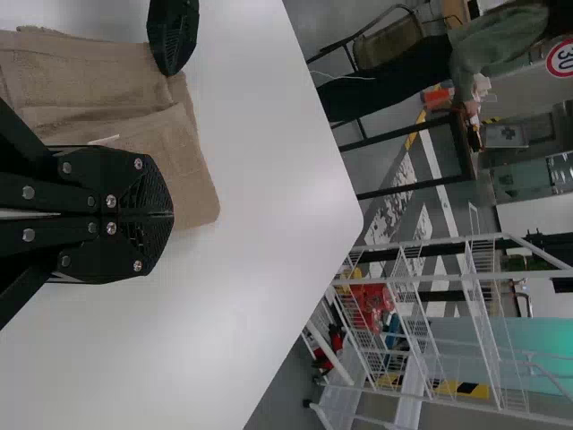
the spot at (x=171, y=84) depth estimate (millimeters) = 418
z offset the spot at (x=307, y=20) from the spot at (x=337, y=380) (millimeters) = 750
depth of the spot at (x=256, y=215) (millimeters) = 551
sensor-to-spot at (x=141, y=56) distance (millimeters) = 388
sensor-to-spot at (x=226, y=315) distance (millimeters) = 467
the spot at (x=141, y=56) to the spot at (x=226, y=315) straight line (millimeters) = 330
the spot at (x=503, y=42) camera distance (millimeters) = 1482
